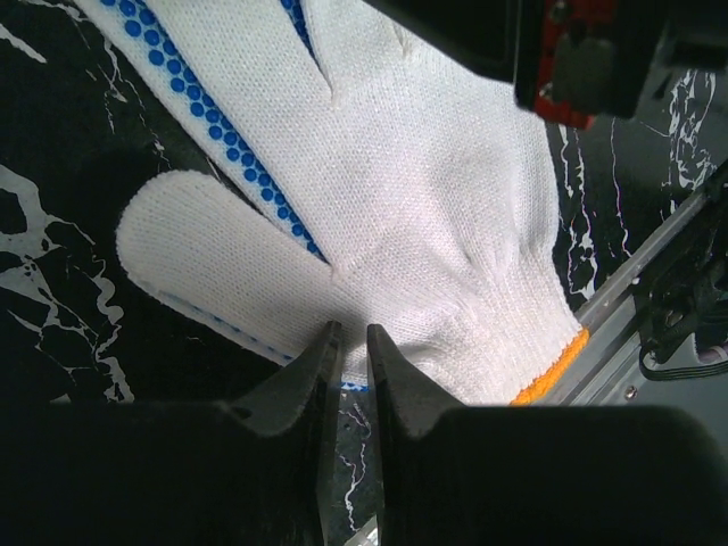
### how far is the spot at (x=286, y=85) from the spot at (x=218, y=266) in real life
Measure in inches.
2.1

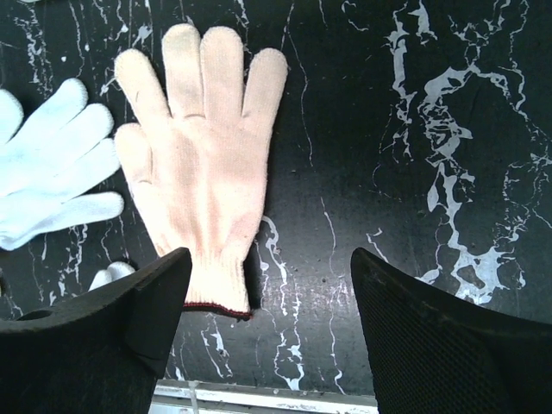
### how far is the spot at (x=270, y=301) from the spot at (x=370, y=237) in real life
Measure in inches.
3.5

